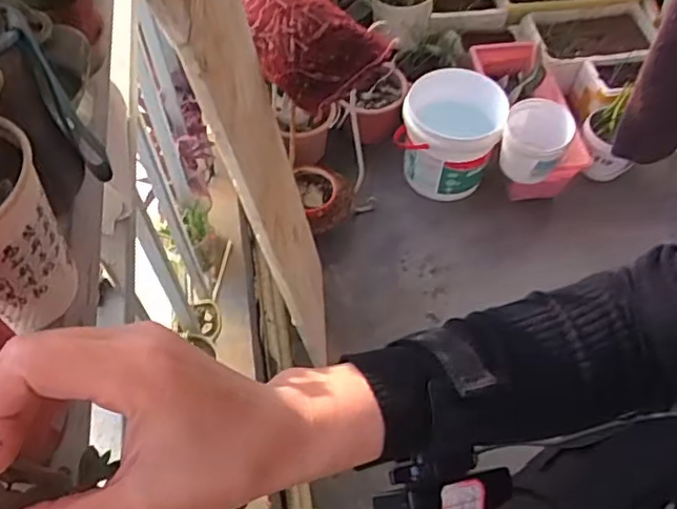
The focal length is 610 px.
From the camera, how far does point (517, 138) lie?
58.93 inches

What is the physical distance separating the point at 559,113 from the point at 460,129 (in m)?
0.249

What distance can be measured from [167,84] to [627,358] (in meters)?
0.900

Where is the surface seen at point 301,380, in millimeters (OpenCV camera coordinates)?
(-17, 58, 285)

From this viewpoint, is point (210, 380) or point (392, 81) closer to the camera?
point (210, 380)

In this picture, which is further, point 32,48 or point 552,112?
point 552,112

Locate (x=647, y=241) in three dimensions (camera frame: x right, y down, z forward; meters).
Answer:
(0.855, -0.036, 1.703)

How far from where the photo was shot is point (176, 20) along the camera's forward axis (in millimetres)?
620

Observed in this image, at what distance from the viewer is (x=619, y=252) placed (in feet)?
5.521

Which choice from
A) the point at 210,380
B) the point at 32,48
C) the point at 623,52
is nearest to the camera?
the point at 210,380

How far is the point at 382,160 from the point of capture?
178.8 centimetres

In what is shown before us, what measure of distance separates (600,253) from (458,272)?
414 millimetres

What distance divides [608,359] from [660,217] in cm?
159.8

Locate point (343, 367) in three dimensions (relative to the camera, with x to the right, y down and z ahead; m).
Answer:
(0.002, 0.054, 0.295)

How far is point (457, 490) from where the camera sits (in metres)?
0.303

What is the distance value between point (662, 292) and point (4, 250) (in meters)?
0.325

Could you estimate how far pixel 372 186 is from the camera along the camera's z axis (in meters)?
1.738

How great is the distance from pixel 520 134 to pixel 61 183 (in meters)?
1.292

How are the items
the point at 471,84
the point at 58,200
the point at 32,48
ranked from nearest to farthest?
the point at 32,48 < the point at 58,200 < the point at 471,84

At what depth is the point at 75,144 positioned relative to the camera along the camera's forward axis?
384mm

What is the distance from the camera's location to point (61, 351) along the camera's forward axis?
0.209 metres

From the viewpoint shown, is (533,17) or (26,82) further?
(533,17)

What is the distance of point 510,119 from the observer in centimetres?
150.1
